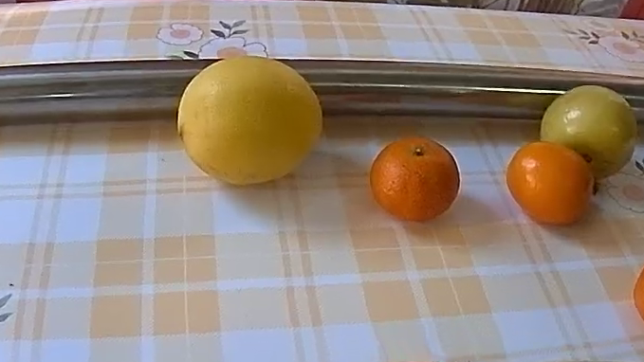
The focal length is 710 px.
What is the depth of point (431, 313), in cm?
27.5
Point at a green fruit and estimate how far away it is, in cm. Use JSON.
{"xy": [585, 118], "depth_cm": 32.6}
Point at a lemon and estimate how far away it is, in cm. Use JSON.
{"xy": [248, 115], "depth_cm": 27.5}
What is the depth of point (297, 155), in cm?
29.5
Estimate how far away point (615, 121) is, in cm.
32.7
